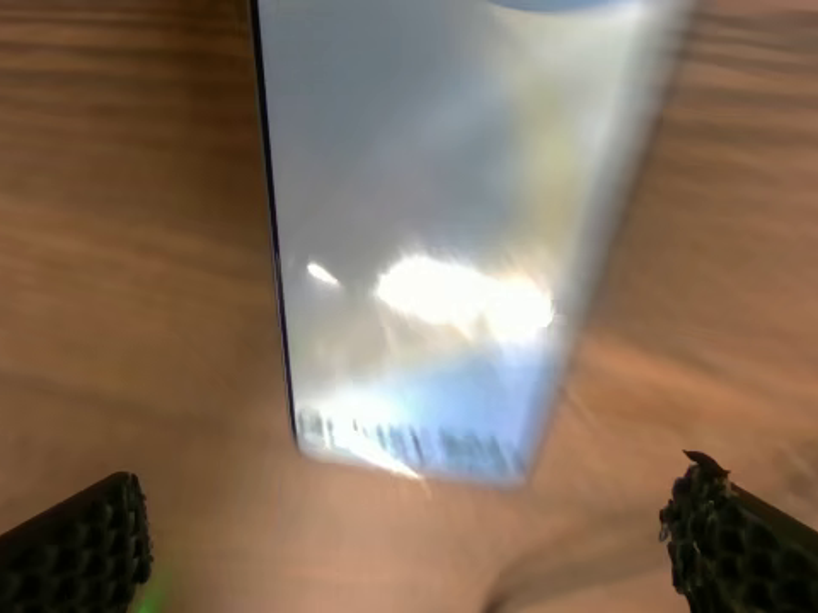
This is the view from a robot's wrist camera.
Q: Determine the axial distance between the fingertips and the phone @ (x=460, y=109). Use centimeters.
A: The forward distance from the fingertips along the tool axis to the phone @ (x=460, y=109) is 5.2 cm.
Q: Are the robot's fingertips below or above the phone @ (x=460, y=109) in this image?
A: In the image, the robot's fingertips are below the phone @ (x=460, y=109).
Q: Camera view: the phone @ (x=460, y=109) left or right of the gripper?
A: Relative to my fingers, the phone @ (x=460, y=109) is on my right.
